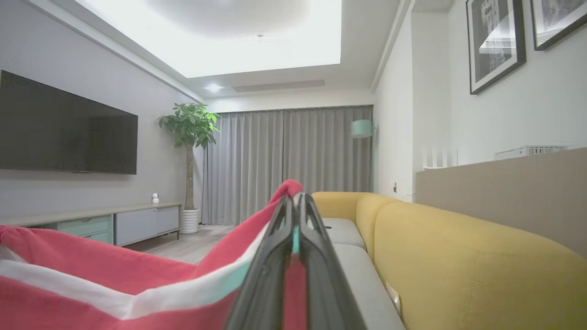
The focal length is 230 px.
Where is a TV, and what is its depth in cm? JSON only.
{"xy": [68, 132], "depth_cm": 195.2}
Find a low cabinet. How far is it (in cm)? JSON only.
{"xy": [114, 224], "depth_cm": 213.6}
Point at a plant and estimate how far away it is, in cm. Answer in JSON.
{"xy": [189, 132], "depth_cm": 339.4}
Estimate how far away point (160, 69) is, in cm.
310.5
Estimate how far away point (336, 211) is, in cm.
292.8
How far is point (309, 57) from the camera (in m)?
2.875
